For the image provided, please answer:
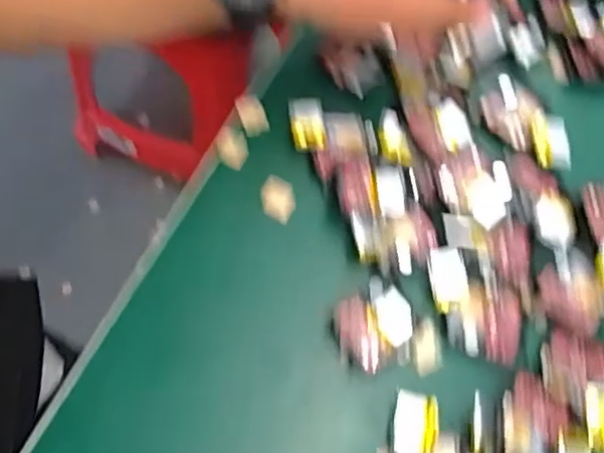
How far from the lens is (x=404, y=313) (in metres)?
0.36

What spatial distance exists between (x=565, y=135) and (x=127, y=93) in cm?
96.4

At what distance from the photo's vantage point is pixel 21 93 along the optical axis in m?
1.16

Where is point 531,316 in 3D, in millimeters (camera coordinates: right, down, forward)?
(123, 48, 363)

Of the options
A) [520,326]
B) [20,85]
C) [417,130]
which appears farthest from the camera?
[20,85]

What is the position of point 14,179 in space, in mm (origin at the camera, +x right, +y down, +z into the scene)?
(-518, -86, 1161)

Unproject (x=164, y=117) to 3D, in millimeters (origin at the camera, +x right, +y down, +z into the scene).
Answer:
(-263, -208, 1230)

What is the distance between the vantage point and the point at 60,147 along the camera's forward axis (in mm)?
1180

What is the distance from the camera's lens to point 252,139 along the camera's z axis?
408 millimetres

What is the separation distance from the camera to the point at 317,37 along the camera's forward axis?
0.42 meters

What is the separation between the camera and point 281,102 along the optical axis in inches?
16.18

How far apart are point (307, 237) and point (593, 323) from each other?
0.16 meters

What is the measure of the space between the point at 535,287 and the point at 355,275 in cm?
9.9

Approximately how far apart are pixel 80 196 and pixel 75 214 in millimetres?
34

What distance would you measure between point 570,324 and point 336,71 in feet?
0.67

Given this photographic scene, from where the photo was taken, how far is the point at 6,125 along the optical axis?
116.3cm

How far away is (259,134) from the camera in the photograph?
1.341 ft

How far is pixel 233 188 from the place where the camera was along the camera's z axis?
0.39 metres

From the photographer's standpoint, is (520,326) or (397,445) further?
(520,326)

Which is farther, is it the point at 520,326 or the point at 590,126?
the point at 590,126

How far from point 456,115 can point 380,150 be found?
53 millimetres

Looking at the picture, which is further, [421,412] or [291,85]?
[291,85]

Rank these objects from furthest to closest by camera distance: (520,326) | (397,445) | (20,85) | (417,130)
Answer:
(20,85)
(417,130)
(520,326)
(397,445)
